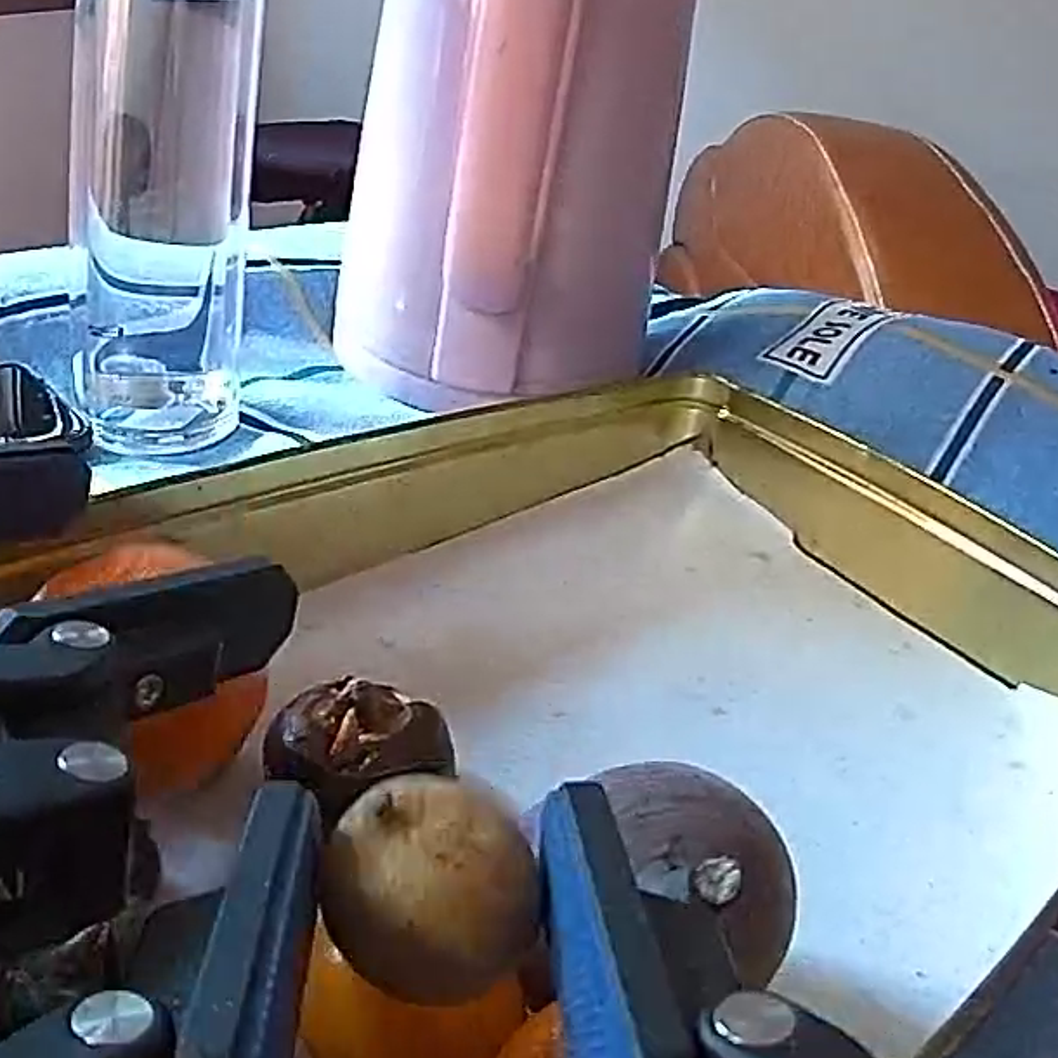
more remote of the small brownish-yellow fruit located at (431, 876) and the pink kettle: The pink kettle.
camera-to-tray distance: 31.0 centimetres.
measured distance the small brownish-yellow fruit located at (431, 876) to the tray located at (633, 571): 21.6 centimetres.
